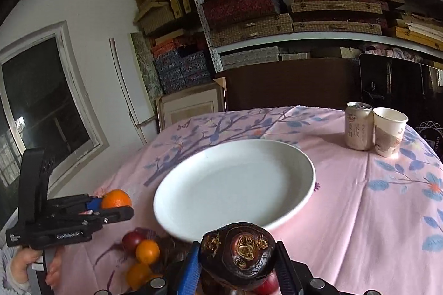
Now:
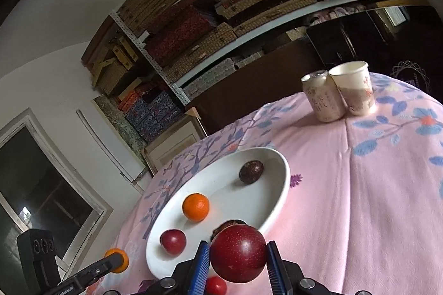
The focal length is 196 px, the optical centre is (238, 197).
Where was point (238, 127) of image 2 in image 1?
[267, 116]
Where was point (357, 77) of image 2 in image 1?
[395, 126]
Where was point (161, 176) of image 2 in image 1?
[175, 131]
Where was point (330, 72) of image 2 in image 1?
[374, 111]
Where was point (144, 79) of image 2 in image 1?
[186, 32]
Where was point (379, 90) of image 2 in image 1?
[406, 142]
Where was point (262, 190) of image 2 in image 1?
[281, 185]
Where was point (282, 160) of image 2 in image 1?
[311, 166]
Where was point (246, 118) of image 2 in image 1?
[276, 110]
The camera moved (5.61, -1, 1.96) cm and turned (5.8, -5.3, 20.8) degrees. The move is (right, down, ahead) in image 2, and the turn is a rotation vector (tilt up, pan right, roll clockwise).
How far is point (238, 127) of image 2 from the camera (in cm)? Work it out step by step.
In image 1: (267, 116)
Lens distortion: too large to triangulate
Depth by eye ~ 54.3 cm
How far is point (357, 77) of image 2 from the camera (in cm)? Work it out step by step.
In image 1: (395, 126)
Lens distortion: too large to triangulate
Depth by eye ~ 21.6 cm
